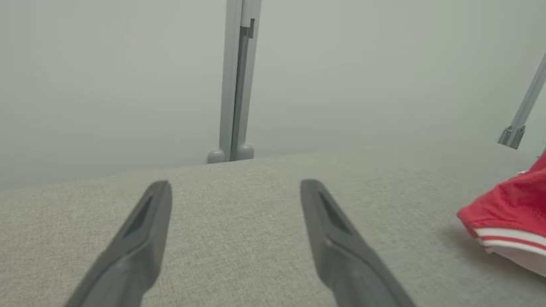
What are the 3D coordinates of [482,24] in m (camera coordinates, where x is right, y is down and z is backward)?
(0.538, -0.333, -0.875)

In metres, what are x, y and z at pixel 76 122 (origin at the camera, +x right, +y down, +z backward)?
(-0.349, -0.057, -0.549)

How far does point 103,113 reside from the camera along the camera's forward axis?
565 millimetres

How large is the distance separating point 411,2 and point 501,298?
0.698 metres

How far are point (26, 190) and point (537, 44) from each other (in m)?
1.291

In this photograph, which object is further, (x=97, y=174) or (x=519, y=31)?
(x=519, y=31)

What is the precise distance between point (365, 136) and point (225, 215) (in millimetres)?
678

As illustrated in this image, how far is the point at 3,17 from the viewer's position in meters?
0.442

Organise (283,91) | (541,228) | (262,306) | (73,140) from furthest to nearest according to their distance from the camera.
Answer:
(283,91)
(73,140)
(541,228)
(262,306)

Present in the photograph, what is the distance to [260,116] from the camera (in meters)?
0.732

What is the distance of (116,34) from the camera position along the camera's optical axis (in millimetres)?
522

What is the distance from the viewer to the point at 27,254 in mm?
220

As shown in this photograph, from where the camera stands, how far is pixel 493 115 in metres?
1.075

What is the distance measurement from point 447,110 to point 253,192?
2.774 ft

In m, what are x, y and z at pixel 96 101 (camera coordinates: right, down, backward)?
(-0.311, -0.093, -0.552)

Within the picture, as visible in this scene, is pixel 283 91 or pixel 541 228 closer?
pixel 541 228

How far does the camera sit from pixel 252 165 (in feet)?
1.305

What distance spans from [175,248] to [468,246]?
0.822 feet

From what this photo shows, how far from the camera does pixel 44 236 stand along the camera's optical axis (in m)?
0.240

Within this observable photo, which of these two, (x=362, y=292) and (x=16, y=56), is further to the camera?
(x=16, y=56)

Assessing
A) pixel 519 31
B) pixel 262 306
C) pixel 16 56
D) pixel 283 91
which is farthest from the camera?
pixel 519 31

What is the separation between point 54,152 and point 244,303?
1.709ft

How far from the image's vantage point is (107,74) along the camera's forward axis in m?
0.542
